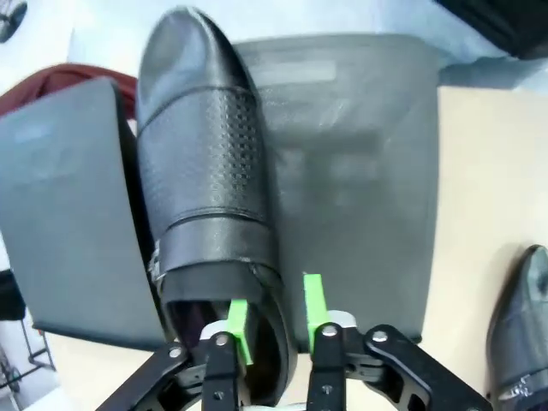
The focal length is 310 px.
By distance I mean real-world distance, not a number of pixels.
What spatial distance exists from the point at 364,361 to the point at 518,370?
30.2 cm

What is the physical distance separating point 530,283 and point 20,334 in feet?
7.125

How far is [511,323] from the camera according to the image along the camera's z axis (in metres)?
0.260

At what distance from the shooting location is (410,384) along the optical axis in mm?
79

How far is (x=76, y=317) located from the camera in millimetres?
275

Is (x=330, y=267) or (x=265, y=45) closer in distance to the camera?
(x=265, y=45)

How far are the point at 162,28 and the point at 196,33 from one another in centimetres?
3.4

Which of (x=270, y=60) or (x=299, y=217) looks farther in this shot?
(x=299, y=217)

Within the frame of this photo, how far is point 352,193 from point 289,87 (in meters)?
0.086

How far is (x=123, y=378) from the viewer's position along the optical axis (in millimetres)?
345

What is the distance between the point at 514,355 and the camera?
245 mm

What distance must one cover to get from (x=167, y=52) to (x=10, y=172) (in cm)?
22.2

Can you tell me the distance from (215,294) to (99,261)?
0.177m

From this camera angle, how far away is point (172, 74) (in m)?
0.173

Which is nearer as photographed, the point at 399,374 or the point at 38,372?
the point at 399,374

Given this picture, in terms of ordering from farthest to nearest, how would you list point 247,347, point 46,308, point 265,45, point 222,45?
point 46,308, point 265,45, point 222,45, point 247,347

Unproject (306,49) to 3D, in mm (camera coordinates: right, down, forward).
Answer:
(22, -113, 198)

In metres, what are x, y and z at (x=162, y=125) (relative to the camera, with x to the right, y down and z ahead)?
(-0.068, -0.051, 0.175)

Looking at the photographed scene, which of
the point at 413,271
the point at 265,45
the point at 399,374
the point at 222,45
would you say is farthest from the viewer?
the point at 413,271

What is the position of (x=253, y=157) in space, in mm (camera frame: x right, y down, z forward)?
(-12, -29, 170)

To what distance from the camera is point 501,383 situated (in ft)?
0.813

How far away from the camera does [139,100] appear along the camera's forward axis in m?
0.186

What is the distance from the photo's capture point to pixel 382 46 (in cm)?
19.0
